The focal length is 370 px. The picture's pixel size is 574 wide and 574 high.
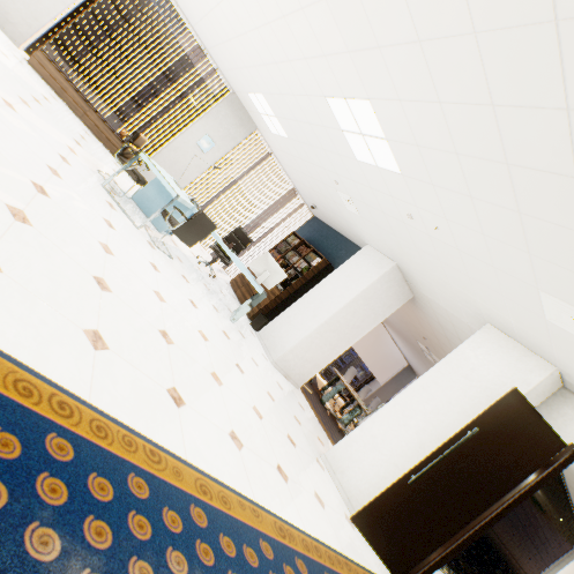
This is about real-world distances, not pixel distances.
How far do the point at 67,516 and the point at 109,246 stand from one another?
2.73m

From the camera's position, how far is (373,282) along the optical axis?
23.2 ft

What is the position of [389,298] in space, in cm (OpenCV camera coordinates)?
(199, 20, 743)

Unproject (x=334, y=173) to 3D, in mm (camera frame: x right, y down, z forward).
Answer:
(809, -1988, 6374)

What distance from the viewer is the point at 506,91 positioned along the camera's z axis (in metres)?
2.38

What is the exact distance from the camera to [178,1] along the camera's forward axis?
6.83 meters

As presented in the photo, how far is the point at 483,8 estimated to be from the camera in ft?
6.85

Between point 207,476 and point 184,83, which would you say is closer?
point 207,476

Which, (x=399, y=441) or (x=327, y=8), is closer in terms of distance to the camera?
(x=327, y=8)

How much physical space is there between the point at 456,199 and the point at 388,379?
12.6m

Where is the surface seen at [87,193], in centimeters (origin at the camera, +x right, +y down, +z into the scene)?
(-233, -110, 409)

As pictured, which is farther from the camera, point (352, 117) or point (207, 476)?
point (352, 117)

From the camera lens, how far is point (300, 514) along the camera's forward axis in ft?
10.9

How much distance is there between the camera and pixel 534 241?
327 centimetres

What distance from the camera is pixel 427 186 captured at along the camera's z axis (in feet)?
13.3

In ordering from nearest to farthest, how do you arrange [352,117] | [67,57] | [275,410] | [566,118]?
1. [566,118]
2. [352,117]
3. [275,410]
4. [67,57]

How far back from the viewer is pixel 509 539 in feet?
28.5

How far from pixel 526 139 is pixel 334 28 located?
6.64 feet

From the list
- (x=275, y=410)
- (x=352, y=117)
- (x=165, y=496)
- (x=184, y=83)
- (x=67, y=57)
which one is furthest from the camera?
(x=184, y=83)

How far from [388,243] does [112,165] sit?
5.29m

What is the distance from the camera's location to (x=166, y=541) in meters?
1.68

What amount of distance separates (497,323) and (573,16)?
4.09 metres

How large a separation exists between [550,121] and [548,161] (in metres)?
0.31
